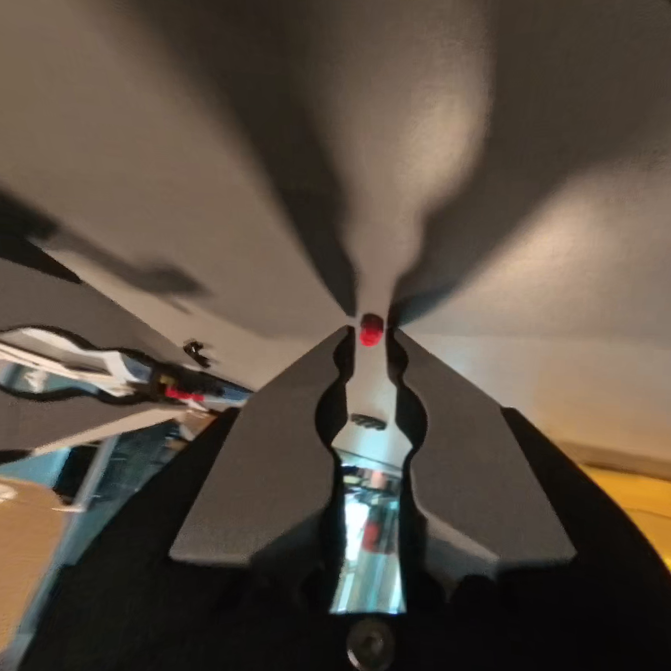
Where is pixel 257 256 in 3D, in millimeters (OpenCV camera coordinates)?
(-24, -24, 134)

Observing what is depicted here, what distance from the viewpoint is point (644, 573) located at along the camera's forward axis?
5.4 centimetres

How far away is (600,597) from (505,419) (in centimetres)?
4.1

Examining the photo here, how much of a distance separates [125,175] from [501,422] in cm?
11.5

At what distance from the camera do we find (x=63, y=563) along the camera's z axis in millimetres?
3452

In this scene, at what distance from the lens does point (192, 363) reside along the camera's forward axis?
20.3 cm

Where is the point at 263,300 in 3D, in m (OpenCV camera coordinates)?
(-0.027, -0.012, 0.165)

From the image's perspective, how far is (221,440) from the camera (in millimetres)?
87

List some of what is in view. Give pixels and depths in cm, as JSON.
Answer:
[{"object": "white bench", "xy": [570, 257], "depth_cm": 8.9}]

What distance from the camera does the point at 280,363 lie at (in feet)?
0.80

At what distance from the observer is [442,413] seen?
91 millimetres

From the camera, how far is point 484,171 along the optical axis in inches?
3.01

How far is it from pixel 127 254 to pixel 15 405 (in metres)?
0.07

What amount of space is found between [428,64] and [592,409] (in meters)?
0.16

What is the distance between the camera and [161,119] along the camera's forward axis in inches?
3.64
